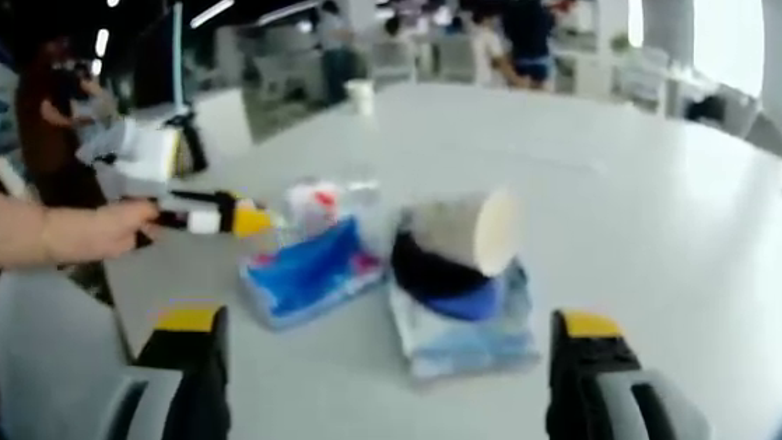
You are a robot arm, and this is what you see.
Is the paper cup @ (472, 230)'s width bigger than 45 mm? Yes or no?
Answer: Yes.
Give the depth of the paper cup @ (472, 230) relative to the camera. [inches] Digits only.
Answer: 8.4
